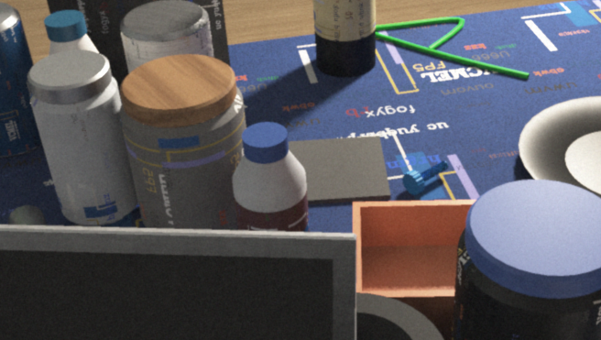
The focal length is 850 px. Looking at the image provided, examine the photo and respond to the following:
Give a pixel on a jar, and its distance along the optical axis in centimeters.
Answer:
(83, 136), 61.5 centimeters

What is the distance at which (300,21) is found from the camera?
254.7 centimetres

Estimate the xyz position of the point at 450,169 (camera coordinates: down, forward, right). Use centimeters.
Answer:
(-0.1, 70.3, 12.4)

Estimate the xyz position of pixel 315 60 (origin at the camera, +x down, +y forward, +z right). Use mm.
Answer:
(-112, 869, 15)

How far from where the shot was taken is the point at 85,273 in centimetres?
35.2

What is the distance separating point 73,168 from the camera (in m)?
0.630

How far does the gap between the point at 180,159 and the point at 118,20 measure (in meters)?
0.249

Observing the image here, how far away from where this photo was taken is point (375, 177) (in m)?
0.693

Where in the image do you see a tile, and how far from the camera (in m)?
[343,169], 0.705 m

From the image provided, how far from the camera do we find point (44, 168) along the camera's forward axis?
0.739 meters

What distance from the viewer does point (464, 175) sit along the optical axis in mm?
695

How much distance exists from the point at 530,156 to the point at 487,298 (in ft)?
0.959

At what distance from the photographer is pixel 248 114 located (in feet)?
2.597

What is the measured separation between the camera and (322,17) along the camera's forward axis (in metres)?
0.809

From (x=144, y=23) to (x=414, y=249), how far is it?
0.955 feet

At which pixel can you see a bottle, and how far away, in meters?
(269, 182), 0.556 meters

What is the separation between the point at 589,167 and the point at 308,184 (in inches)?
9.03
